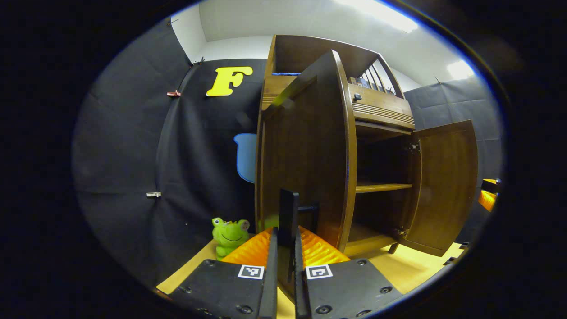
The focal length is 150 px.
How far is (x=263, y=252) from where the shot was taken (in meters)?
0.08

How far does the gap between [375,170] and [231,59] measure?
1318 millimetres

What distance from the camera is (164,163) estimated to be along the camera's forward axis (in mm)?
632

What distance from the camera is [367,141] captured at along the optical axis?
630 mm

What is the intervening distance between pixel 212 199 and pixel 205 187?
0.09 meters

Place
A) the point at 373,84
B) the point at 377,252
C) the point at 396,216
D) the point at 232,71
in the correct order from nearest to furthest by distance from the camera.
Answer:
the point at 377,252 < the point at 396,216 < the point at 373,84 < the point at 232,71

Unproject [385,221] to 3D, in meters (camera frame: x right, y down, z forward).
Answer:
(0.469, 0.321, 0.481)

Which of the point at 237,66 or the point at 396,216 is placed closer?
the point at 396,216

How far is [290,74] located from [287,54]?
37.6 cm

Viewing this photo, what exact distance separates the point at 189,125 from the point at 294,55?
774 millimetres

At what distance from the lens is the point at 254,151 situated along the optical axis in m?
0.79

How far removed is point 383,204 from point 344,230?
0.61 meters

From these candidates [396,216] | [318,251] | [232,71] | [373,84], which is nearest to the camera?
[318,251]

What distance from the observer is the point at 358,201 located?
28.68 inches

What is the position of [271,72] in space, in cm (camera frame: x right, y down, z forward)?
(-4.3, -35.3, 42.5)

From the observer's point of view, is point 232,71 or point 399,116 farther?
point 232,71

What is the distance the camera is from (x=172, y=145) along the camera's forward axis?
0.68 metres

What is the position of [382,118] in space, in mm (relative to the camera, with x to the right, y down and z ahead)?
(321, -152, 369)

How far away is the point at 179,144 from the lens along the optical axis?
0.70 m

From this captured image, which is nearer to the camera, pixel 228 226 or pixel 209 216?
pixel 228 226

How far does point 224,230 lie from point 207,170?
446mm

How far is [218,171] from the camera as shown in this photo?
750 mm

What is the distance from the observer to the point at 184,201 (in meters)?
0.68
